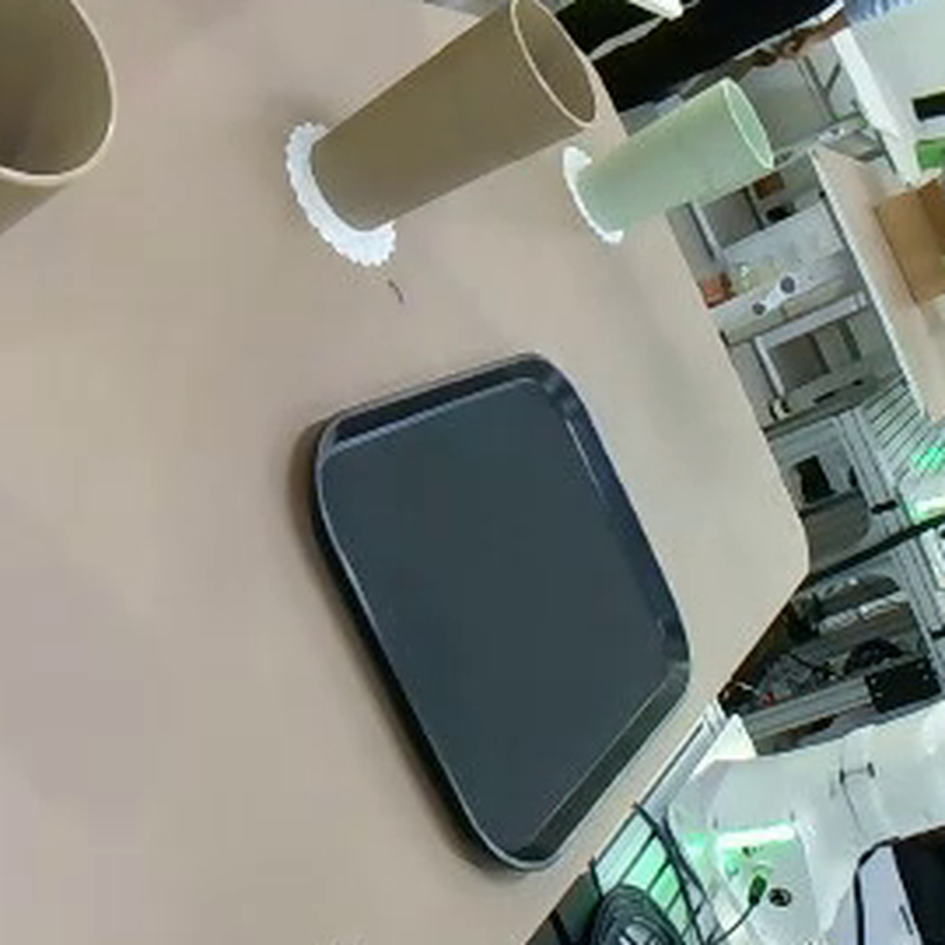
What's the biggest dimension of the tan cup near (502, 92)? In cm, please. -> 16.9 centimeters
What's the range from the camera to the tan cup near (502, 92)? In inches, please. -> 25.4 inches
